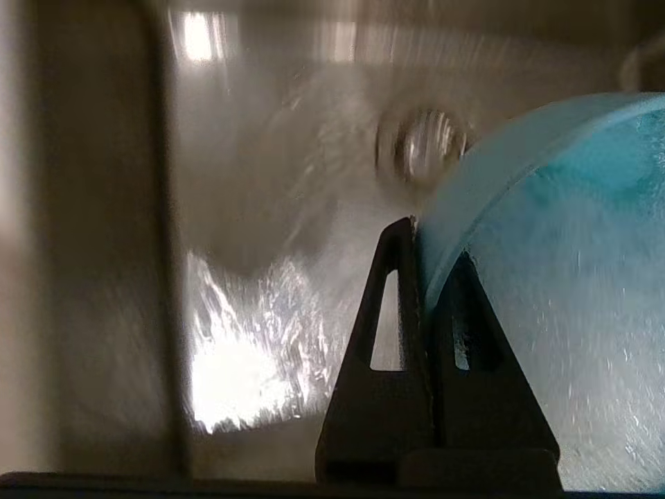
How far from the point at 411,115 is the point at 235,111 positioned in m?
0.15

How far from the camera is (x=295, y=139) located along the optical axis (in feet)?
1.26

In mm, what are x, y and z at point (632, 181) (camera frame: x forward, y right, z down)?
(143, 101, -23)

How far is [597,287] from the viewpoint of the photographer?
152mm

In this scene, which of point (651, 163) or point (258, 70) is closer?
point (651, 163)

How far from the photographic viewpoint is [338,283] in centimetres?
38.2

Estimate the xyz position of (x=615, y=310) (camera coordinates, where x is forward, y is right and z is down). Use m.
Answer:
(0.151, 0.101, 0.022)

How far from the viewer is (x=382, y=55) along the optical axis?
391 mm

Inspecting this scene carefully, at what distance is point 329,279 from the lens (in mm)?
381

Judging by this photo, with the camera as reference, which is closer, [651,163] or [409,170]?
[651,163]

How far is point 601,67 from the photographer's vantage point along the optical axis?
1.385ft

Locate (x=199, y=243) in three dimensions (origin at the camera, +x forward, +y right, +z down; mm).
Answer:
(371, -105, -4)

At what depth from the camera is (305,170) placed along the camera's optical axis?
384 millimetres

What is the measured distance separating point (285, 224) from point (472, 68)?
0.736ft

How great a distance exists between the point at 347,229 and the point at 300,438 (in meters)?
0.18

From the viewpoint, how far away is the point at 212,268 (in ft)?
1.21

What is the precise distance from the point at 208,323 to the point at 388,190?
186mm

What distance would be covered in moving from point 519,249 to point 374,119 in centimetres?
26.9

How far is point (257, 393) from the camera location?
365 millimetres

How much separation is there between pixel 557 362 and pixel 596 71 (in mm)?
391

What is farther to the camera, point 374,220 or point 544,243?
point 374,220
